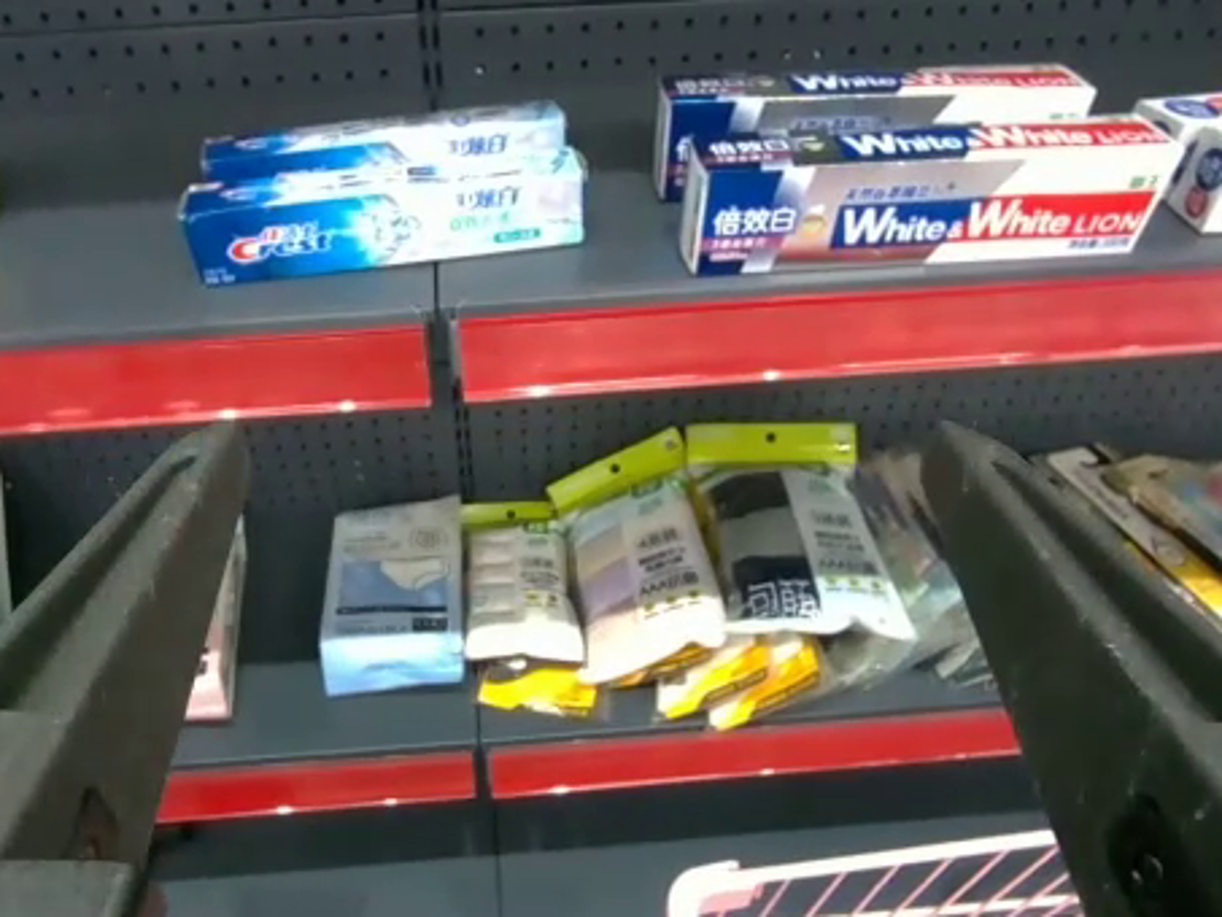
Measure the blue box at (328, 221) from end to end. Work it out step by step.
Real size: about 19.4 cm
Edge pixels: (186, 237), (580, 193)
Size in the image = sqrt((580 - 186)^2 + (237 - 193)^2) = 396 px
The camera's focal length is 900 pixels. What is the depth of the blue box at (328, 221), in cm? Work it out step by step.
Distance = focal length * real size / size in the image = 900 * 19.4 / 396 = 44.1 cm
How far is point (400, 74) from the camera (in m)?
0.639
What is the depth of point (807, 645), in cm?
71.4
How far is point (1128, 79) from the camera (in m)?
0.628
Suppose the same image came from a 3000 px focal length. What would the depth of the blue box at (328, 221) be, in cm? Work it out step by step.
Distance = focal length * real size / size in the image = 3000 * 19.4 / 396 = 147.0 cm
